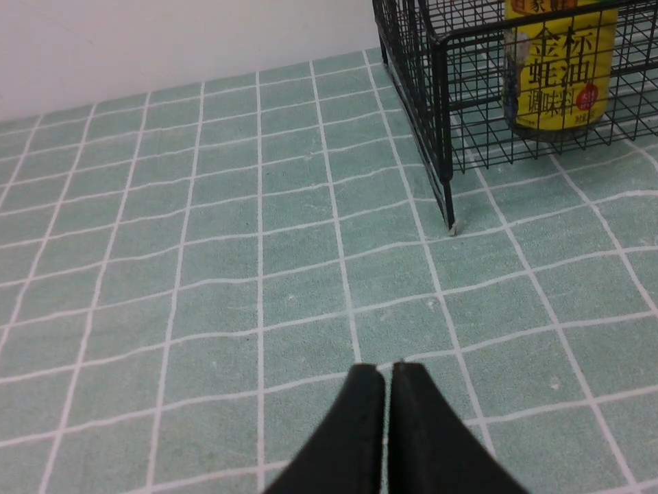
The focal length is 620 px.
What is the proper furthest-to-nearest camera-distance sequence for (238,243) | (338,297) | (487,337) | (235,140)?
1. (235,140)
2. (238,243)
3. (338,297)
4. (487,337)

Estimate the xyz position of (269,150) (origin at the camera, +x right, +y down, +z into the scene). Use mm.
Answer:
(-43, -70, 457)

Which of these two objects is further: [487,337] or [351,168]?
[351,168]

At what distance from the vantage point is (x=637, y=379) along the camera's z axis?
264 millimetres

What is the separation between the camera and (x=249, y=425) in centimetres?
27.8

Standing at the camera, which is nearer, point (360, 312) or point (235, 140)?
point (360, 312)

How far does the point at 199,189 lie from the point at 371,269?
152mm

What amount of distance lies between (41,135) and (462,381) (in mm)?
418

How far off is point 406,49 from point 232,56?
20.8cm

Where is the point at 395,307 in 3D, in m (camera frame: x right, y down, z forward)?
(0.034, 0.032, 0.319)

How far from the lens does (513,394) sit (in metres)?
0.269

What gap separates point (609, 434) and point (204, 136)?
35.8 centimetres

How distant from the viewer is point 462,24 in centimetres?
54.7

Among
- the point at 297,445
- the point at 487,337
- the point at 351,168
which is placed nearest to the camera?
the point at 297,445

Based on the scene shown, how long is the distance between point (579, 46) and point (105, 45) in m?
0.384

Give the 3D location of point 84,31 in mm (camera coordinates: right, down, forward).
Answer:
(-199, -177, 527)

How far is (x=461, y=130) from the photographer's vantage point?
1.373 ft

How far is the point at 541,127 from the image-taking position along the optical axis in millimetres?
387

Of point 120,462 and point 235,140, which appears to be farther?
point 235,140

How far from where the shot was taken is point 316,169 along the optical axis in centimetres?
42.8

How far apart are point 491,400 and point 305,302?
4.42 inches

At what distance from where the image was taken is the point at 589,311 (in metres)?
0.297

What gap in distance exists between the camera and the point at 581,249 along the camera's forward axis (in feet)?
1.083
